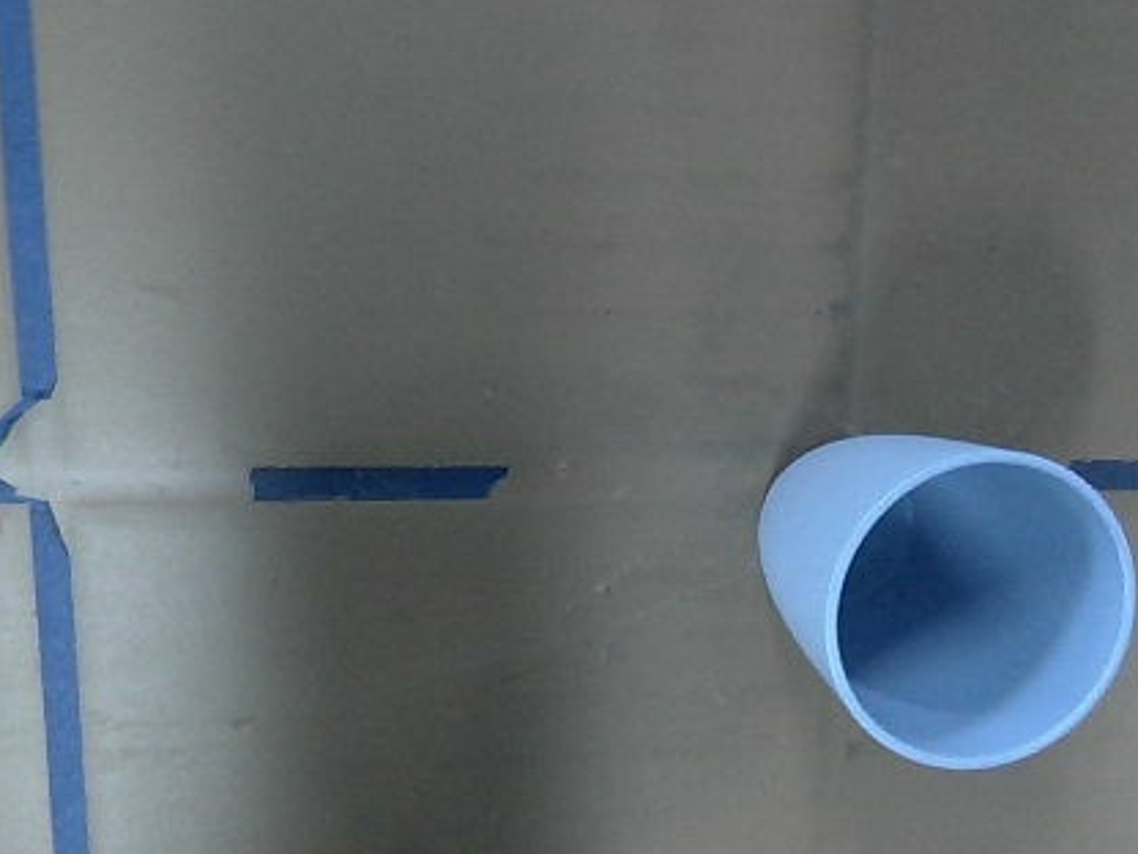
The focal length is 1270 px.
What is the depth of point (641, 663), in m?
0.401
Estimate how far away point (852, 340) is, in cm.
39.2
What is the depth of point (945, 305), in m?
0.395
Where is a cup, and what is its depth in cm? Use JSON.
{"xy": [950, 578], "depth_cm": 38.8}
